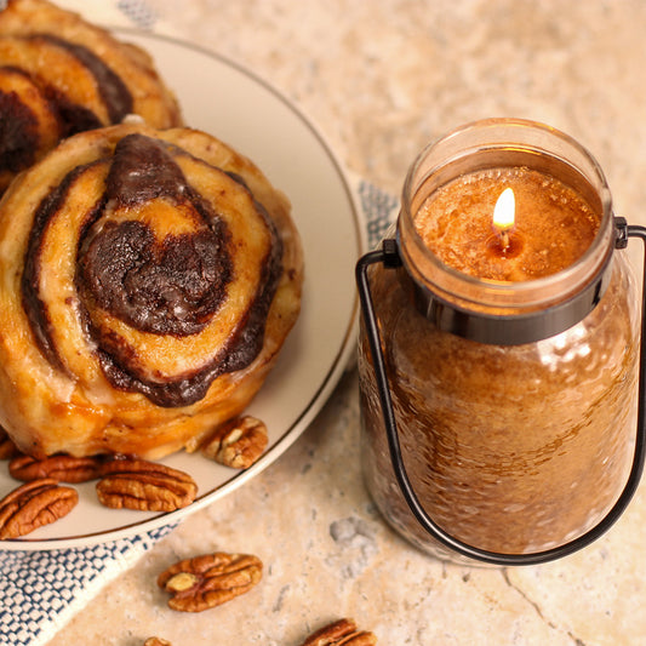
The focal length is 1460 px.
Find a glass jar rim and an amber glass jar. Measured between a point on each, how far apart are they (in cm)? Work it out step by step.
Glass jar rim: pixel (487, 287), depth ≈ 42.6 cm
Amber glass jar: pixel (504, 362), depth ≈ 45.1 cm
Difference in the image plane ≈ 2.4 cm
Depth difference = 45.1 − 42.6 = 2.5 cm
Distance = √(difference in the image plane² + depth difference²) = √(2.4² + 2.5²) = 3.5 cm
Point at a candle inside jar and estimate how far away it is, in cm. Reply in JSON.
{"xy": [516, 243], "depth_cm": 45.7}
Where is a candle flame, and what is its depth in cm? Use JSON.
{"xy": [504, 211], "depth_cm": 45.2}
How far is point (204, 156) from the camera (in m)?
0.56
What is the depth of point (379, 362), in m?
0.47
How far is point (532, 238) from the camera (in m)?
0.46
